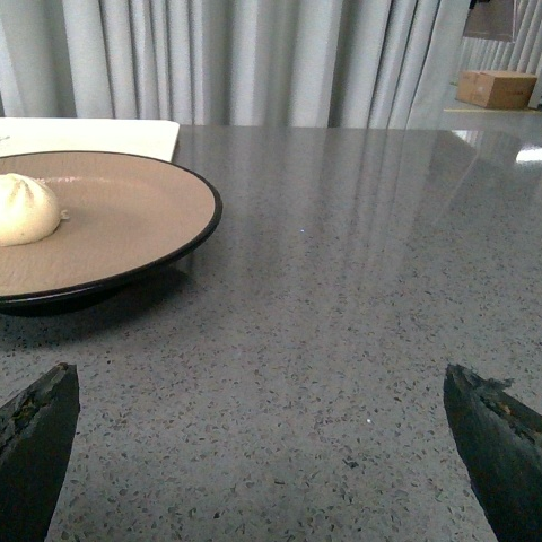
### am i left of the small cream-white pleated steamed bun
Yes or no?
No.

